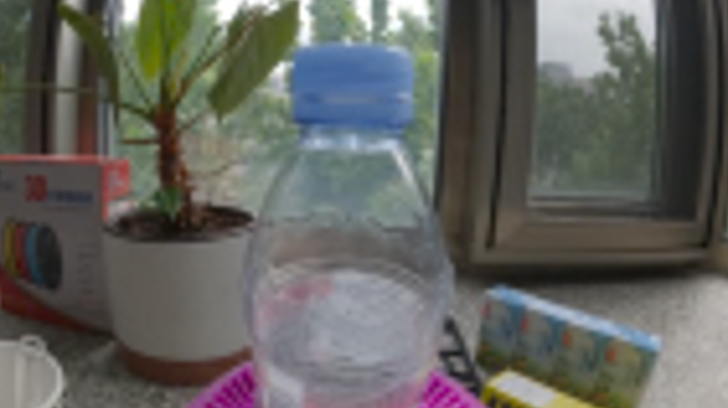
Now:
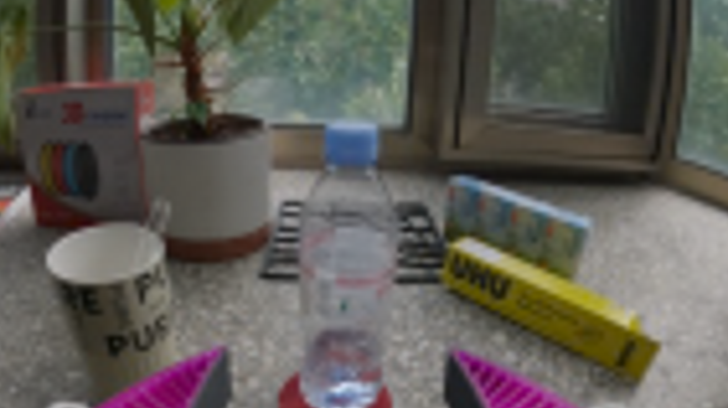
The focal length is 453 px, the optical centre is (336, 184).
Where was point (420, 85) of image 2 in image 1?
[450, 175]
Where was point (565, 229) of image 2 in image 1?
[630, 352]
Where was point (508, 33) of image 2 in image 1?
[548, 113]
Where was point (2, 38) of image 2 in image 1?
out of view
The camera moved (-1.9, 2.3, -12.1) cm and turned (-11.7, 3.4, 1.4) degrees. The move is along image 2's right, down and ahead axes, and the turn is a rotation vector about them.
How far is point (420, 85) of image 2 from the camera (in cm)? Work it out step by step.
Same point in image 1: (450, 175)
Lens distortion: small
Corrected for the turn = (450, 175) rotated by (11.7, -3.4, -1.4) degrees = (423, 79)
Parallax in y = 79 - 85 = -6 px, too small to triangulate
Depth ≈ 88.2 cm
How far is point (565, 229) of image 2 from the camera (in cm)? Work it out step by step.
Same point in image 1: (630, 352)
Lens distortion: too large to triangulate
Depth ≈ 47.8 cm
